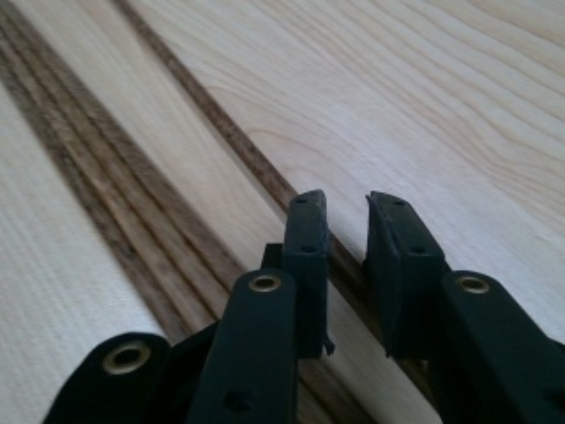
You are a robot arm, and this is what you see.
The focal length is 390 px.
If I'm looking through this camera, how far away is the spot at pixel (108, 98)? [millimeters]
Approx. 155 mm.
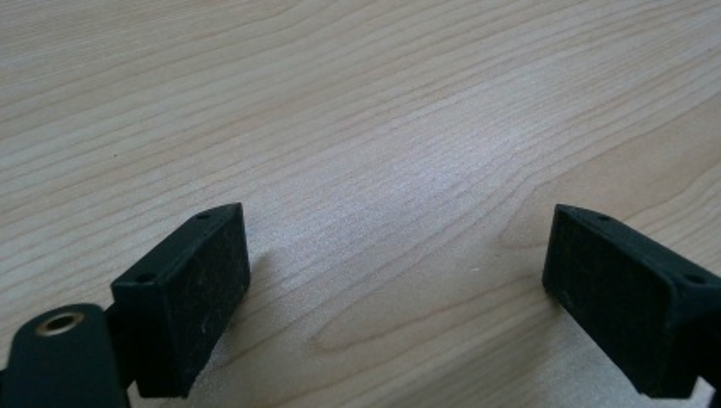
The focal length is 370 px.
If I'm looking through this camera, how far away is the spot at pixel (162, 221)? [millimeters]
Approx. 110 mm.
